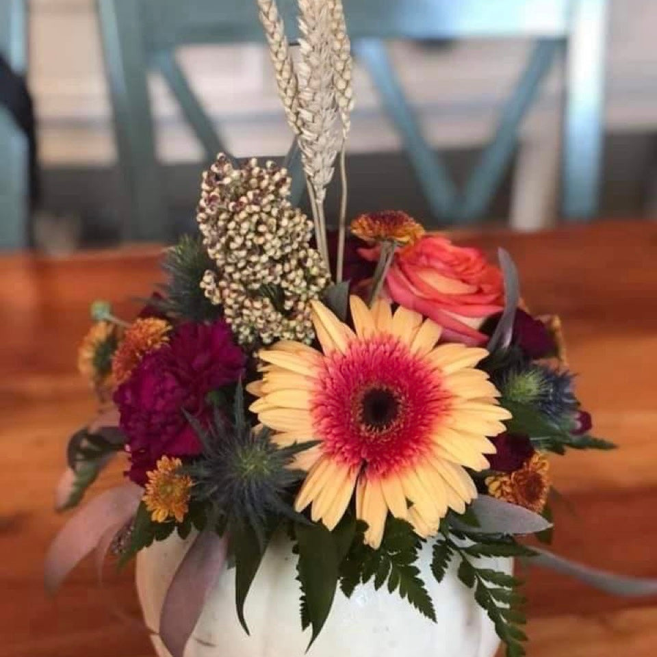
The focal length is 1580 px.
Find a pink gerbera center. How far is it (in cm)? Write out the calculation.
Pixel: (378, 405)
Edge pixels: (376, 473), (380, 334)
Size in the image = √((380 − 376)² + (473 − 334)²) = 139 px
Actual size ≈ 5.6 cm
Distance from the camera = focal length × actual size ÷ size in the image = 1580 × 5.6 ÷ 139 = 63.7 cm
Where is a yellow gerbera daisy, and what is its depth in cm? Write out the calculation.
Pixel: (380, 417)
Edge pixels: (272, 348), (475, 489)
Size in the image = √((475 − 272)² + (489 − 348)²) = 247 px
Actual size ≈ 9.8 cm
Distance from the camera = focal length × actual size ÷ size in the image = 1580 × 9.8 ÷ 247 = 62.7 cm
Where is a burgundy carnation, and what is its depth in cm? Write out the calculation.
Pixel: (174, 393)
Edge pixels: (128, 475), (222, 320)
Size in the image = √((222 − 128)² + (475 − 320)²) = 181 px
Actual size ≈ 7.2 cm
Distance from the camera = focal length × actual size ÷ size in the image = 1580 × 7.2 ÷ 181 = 62.9 cm
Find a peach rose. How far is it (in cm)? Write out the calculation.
Pixel: (445, 286)
Edge pixels: (363, 250), (495, 313)
Size in the image = √((495 − 363)² + (313 − 250)²) = 146 px
Actual size ≈ 6.2 cm
Distance from the camera = focal length × actual size ÷ size in the image = 1580 × 6.2 ÷ 146 = 67.1 cm
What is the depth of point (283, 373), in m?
0.62
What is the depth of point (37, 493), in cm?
87.7
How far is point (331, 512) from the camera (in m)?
0.61
